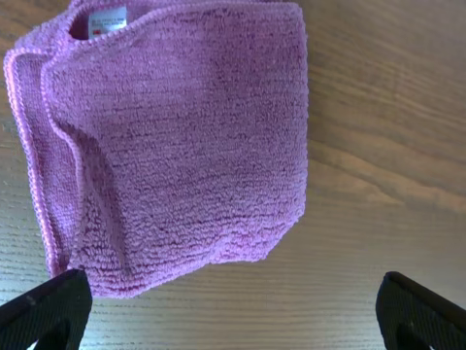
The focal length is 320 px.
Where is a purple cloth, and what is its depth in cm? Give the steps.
Location: (176, 146)
Edges: (23, 148), (306, 148)
Apparent size = 306 - 23 = 283 px
Physical size ~ 14.8 cm
Distance from the camera = focal length * physical size / apparent size = 320 * 14.8 / 283 = 16.7 cm
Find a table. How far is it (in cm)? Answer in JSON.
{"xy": [422, 116], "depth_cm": 27.0}
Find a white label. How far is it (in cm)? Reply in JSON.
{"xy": [108, 17], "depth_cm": 14.8}
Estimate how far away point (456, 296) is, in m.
0.294
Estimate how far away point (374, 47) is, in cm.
24.8
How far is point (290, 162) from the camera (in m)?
0.180
